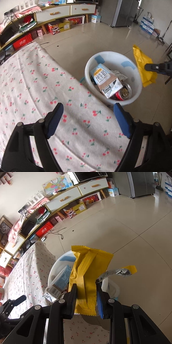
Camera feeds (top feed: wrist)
Between the tiled floor @ (91, 42) and the red can @ (124, 92), the nearer to the camera turns out to be the red can.
As for the bench @ (25, 92) and the white bin @ (139, 84), the farther away is the white bin.
Checking the yellow wrapper @ (143, 63) against pixel (111, 22), the farther from the camera turns out to be pixel (111, 22).
